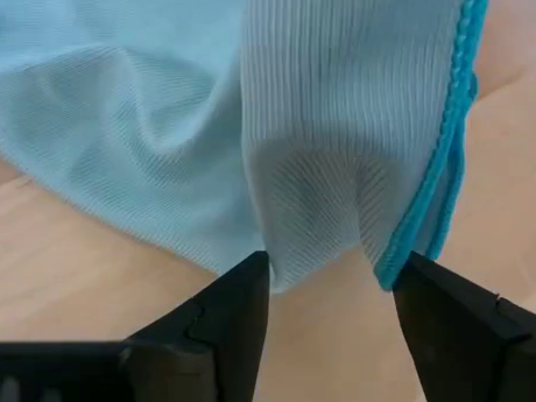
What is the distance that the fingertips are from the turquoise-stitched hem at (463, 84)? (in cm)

About 6.0 centimeters.

